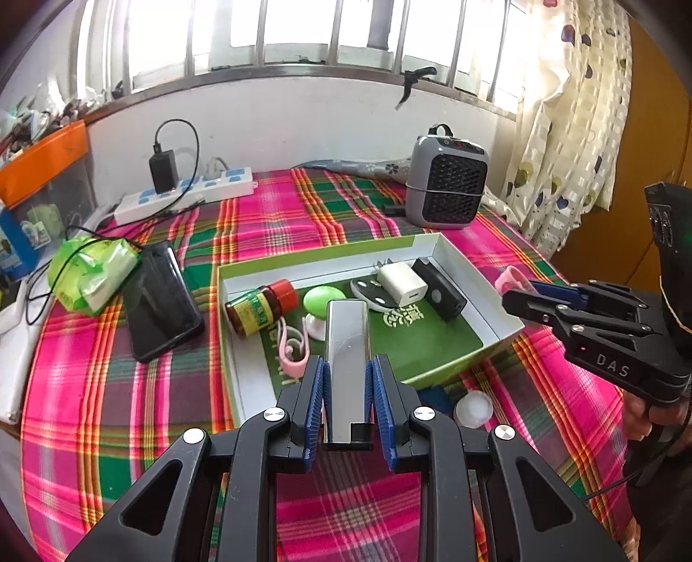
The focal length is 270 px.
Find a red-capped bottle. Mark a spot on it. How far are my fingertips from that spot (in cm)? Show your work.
Where the fingertips would meet: pixel (344, 363), depth: about 13.1 cm
Red-capped bottle: pixel (259, 308), depth: about 19.2 cm
Forward = object depth - fingertip depth = 19.2 - 13.1 = 6.1 cm
Right of the fingertips: about -6.4 cm
Down from the fingertips: about -2.4 cm
Straight-line distance = sqrt(forward^2 + right^2 + down^2) = sqrt(6.1^2 + (-6.4)^2 + (-2.4)^2) = 9.2 cm
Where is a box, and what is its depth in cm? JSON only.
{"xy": [497, 320], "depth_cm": 22.8}
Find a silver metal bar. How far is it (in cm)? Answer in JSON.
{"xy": [347, 346], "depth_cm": 11.6}
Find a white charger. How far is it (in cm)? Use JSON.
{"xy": [402, 285], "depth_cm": 23.7}
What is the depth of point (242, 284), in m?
0.232
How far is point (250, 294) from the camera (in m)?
0.196
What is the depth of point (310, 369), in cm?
10.2
